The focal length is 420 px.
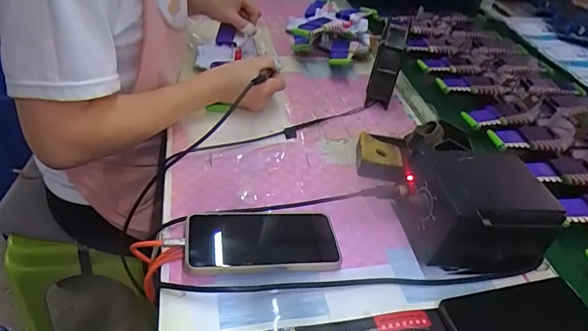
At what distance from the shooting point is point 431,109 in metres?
0.732

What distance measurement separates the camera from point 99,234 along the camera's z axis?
0.711m

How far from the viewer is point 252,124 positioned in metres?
0.610

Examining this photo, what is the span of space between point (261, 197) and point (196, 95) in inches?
7.16

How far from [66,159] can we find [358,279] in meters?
0.365

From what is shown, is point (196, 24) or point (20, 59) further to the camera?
point (196, 24)

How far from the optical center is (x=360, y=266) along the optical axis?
465 mm

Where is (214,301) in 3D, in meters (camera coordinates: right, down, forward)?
(-0.077, 0.132, 0.409)

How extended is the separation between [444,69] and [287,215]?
1.624 ft

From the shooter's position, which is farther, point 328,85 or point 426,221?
point 328,85

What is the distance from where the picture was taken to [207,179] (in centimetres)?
53.5

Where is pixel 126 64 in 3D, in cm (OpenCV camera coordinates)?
(-23.0, -13.9, 57.4)

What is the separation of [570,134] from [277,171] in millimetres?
481

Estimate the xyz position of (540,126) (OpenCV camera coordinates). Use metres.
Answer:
(0.402, -0.064, 0.690)

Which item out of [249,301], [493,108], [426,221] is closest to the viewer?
[249,301]

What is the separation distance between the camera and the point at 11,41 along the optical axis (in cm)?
42.4

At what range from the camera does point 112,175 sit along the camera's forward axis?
67.0 cm

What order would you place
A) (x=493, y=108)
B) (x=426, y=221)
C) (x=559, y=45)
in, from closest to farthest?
(x=426, y=221) < (x=493, y=108) < (x=559, y=45)

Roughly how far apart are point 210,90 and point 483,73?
1.726 feet

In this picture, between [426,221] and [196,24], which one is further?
[196,24]

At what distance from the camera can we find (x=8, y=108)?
849 mm

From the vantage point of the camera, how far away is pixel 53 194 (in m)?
0.674

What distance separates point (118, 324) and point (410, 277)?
3.319ft
